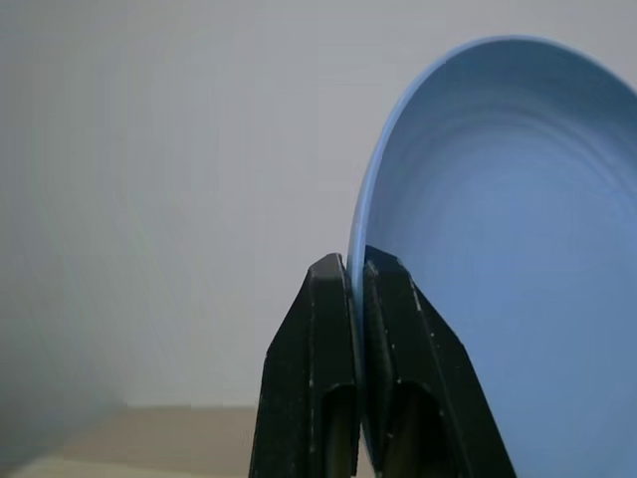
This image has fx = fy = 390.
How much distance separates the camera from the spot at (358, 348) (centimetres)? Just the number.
7.3
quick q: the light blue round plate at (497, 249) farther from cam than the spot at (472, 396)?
Yes.
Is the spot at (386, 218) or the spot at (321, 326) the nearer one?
spot at (321, 326)
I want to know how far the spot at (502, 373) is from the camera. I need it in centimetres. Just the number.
12.5
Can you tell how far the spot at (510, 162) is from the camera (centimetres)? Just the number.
14.6
